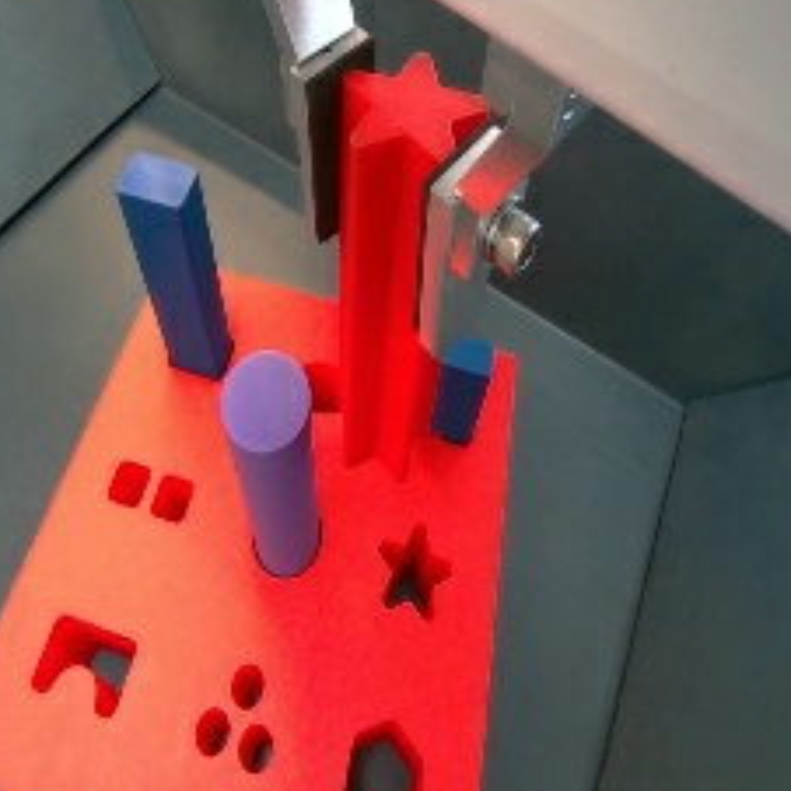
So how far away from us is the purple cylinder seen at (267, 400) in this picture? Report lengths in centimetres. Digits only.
19.7
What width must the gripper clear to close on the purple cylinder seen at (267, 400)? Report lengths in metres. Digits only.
0.026
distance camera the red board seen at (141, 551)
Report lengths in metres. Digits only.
0.272
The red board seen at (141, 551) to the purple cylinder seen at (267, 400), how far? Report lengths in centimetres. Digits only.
12.3
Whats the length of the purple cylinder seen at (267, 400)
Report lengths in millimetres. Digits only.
98
